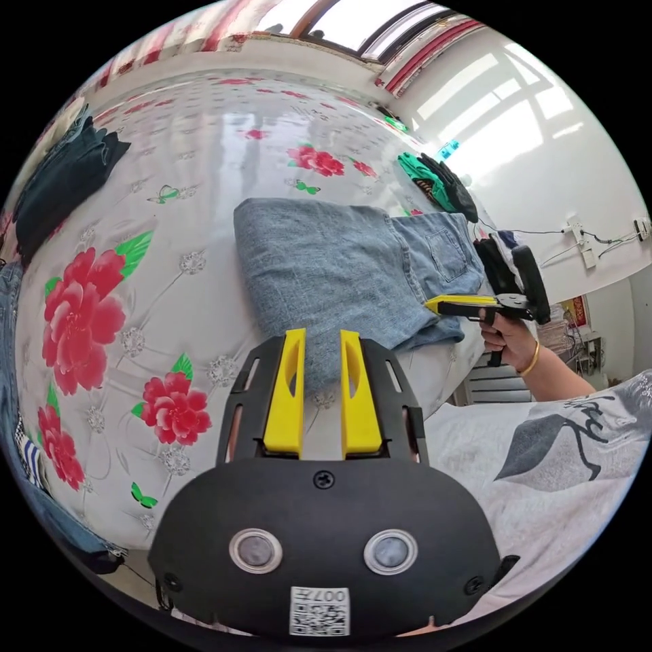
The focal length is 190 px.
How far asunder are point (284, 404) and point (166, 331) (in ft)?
0.71

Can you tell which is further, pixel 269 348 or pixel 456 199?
pixel 456 199

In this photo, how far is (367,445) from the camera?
0.06 metres

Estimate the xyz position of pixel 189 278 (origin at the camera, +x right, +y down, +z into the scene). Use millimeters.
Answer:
(-185, -71, 211)

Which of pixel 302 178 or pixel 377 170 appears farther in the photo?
pixel 377 170

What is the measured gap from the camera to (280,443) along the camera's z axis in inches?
2.38

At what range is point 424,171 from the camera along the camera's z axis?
0.53 m

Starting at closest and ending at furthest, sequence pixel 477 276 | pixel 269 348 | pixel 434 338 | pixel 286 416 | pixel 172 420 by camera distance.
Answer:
1. pixel 286 416
2. pixel 269 348
3. pixel 172 420
4. pixel 434 338
5. pixel 477 276

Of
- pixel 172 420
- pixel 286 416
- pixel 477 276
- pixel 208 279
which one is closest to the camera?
pixel 286 416

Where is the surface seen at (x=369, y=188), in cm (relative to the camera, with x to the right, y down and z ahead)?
(11.7, -39.4, 43.6)

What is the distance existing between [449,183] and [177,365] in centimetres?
93.7

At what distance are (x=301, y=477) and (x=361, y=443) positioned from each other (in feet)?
0.08

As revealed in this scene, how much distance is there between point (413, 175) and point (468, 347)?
69.0 centimetres

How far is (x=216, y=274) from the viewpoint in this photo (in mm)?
228

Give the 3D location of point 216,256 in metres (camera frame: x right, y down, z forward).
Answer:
(-0.157, -0.106, 0.233)

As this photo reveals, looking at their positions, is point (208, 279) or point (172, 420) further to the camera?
point (208, 279)

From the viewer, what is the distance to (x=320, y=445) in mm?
226

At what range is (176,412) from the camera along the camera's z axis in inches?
6.76

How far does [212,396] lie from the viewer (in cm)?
19.5

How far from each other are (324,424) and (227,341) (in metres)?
0.16

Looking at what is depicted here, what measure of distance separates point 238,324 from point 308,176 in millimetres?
373

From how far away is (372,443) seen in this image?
0.06 meters

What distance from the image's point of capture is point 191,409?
18.0cm
